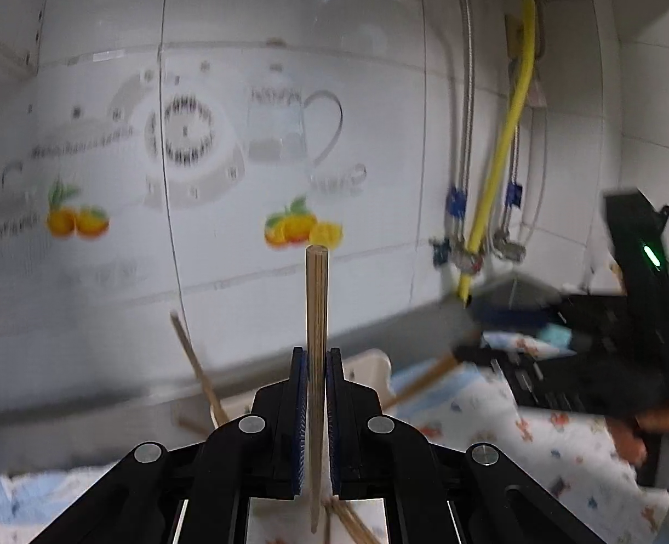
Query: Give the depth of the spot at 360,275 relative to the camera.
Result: 451mm
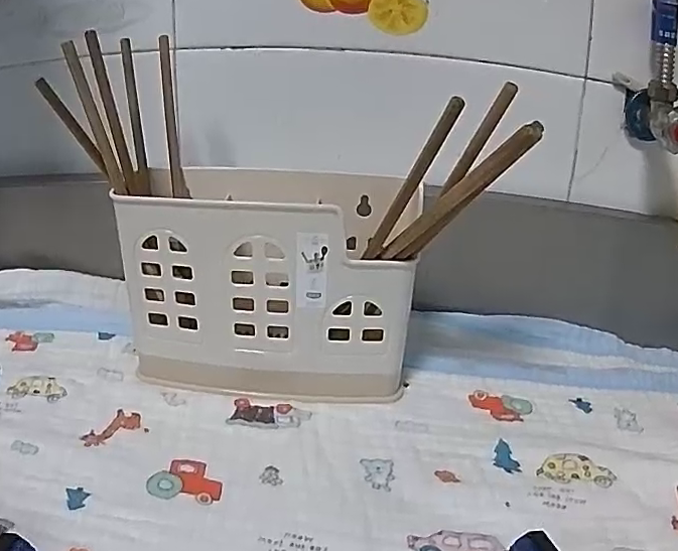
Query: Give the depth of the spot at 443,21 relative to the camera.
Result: 456mm
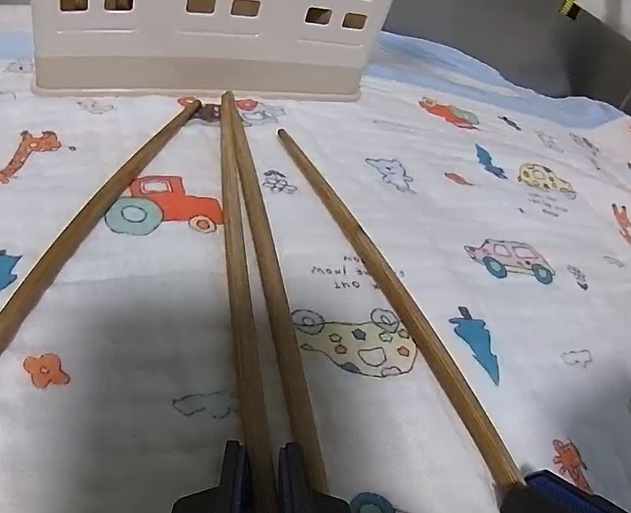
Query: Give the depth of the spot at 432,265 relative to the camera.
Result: 195mm
